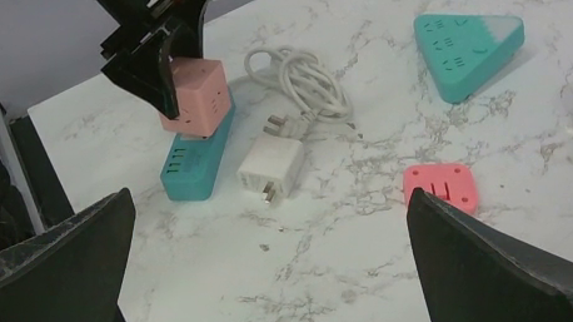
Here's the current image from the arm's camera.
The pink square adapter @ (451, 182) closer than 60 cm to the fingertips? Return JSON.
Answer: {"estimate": true}
